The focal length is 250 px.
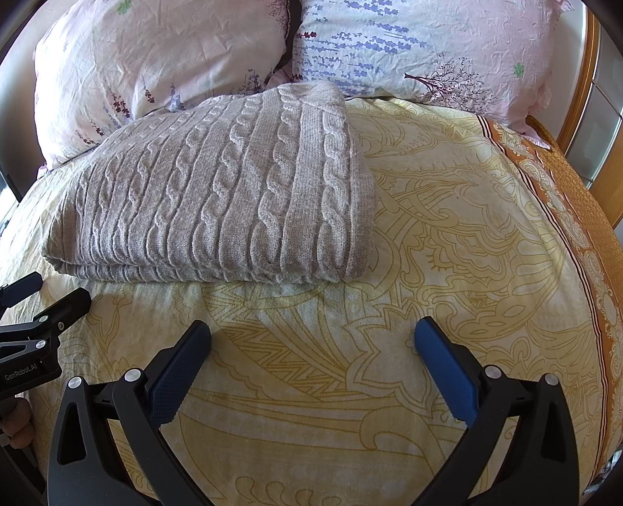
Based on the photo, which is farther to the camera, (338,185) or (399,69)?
(399,69)

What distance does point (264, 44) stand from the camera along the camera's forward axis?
0.213m

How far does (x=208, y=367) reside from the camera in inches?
3.66

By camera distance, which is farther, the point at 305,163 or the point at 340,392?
the point at 305,163

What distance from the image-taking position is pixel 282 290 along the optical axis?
116 millimetres

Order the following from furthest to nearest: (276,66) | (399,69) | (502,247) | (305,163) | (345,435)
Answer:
1. (276,66)
2. (399,69)
3. (502,247)
4. (305,163)
5. (345,435)

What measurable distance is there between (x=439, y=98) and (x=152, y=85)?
37.0cm

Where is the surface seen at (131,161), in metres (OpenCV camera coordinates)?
(-0.105, -0.053, 0.107)

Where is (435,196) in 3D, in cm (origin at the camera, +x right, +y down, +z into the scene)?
(9.1, -4.2, 16.0)

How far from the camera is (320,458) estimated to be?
2.76 inches

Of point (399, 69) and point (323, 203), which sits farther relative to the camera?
point (399, 69)

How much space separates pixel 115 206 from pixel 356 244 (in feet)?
0.410

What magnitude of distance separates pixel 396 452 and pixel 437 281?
0.089 m

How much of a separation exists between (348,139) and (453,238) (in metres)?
0.089

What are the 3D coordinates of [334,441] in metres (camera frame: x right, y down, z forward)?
(0.009, 0.074, 0.075)

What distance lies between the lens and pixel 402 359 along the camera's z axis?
9.5 cm

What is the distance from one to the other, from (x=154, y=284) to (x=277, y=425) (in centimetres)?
9.8

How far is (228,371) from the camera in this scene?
0.093 metres

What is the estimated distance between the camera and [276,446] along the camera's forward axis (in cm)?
7.3

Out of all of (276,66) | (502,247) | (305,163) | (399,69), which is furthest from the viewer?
(276,66)

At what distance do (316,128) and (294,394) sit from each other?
129mm

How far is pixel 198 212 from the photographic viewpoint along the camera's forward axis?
0.322 feet

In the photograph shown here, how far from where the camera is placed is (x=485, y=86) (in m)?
0.197
